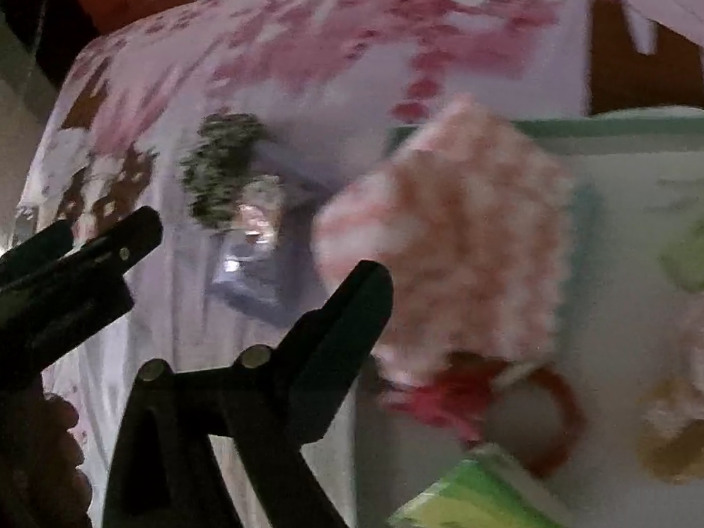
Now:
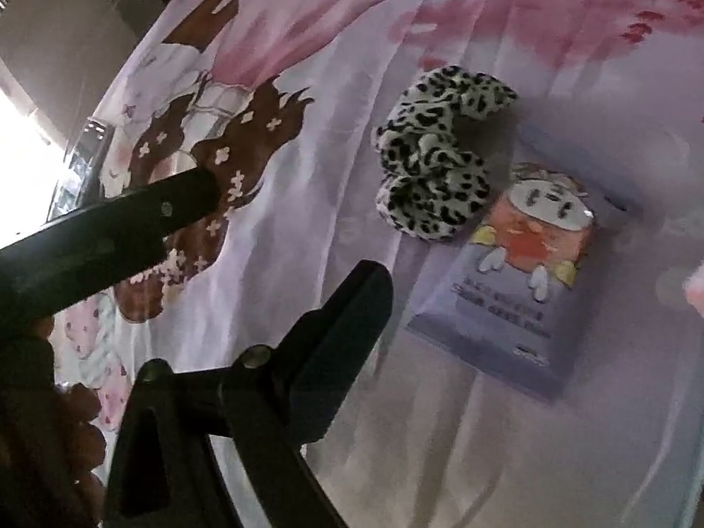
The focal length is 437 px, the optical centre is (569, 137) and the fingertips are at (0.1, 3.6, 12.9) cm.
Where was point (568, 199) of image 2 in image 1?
[272, 190]
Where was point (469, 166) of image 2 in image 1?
[227, 179]
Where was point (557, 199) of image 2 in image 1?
[265, 191]
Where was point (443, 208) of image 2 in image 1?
[218, 211]
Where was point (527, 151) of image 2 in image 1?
[259, 162]
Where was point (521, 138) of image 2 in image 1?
[259, 153]
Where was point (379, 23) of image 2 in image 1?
[195, 84]
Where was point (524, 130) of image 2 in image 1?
[263, 148]
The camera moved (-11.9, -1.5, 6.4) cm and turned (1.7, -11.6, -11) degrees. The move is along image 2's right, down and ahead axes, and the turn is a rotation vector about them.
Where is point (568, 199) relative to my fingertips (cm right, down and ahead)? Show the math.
In image 1: (272, 190)
Lens distortion: too large to triangulate
Estimated depth: about 15.6 cm
Right of the camera = (x - centre x) * depth / focal length = (568 - 569) * 15.6 / 437 = 0.0 cm
Down from the camera = (y - centre y) * depth / focal length = (199 - 137) * 15.6 / 437 = 2.2 cm
From the fingertips = (right, down, depth) - fingertips = (0.0, 2.2, 15.6) - (0.1, 3.6, 12.9) = (-0.1, -1.4, 2.7) cm
Between the fingers? no
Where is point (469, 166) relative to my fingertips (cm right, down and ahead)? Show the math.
In image 1: (227, 179)
Lens distortion: too large to triangulate
Estimated depth: about 17.1 cm
Right of the camera = (x - centre x) * depth / focal length = (469 - 569) * 17.1 / 437 = -3.9 cm
Down from the camera = (y - centre y) * depth / focal length = (166 - 137) * 17.1 / 437 = 1.1 cm
From the fingertips = (right, down, depth) - fingertips = (-3.9, 1.1, 17.1) - (0.1, 3.6, 12.9) = (-4.0, -2.5, 4.2) cm
Between the fingers? no
